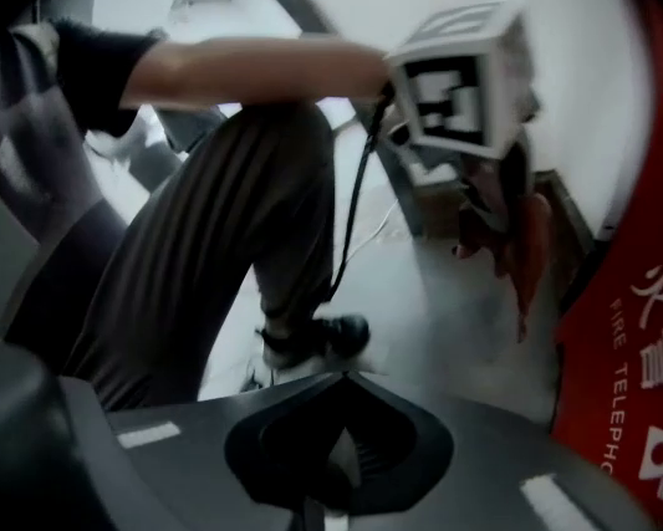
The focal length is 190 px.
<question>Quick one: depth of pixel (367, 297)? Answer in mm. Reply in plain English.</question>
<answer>About 473mm from the camera.</answer>
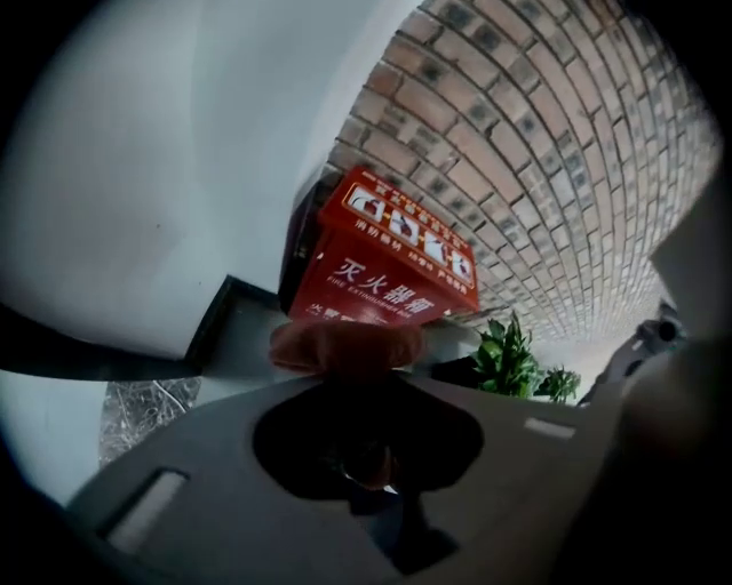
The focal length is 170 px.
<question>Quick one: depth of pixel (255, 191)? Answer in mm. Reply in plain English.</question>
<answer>About 243mm from the camera.</answer>
